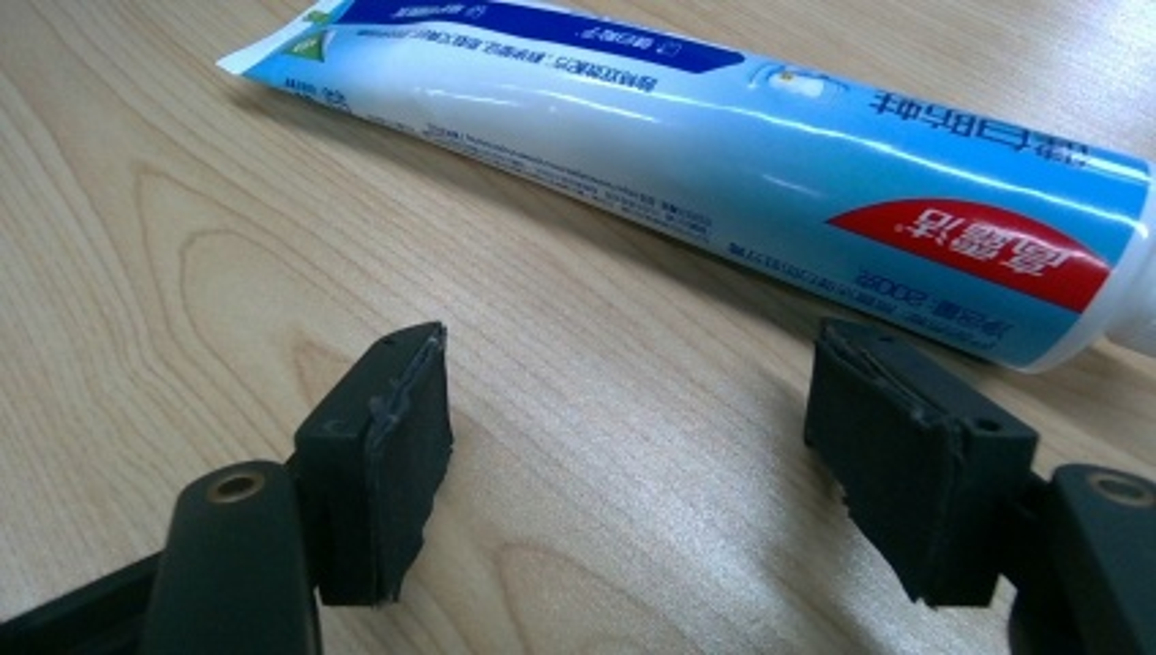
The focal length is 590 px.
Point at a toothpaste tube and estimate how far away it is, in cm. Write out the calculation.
Location: (710, 151)
Opposite edges: (678, 240), (728, 50)
Size in the image = √((728 − 678)² + (240 − 50)²) = 196 px
Real size ≈ 3.6 cm
Depth = focal length × real size ÷ size in the image = 590 × 3.6 ÷ 196 = 10.8 cm
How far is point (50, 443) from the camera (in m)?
0.110
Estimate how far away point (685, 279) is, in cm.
12.4
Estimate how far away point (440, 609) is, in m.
0.094
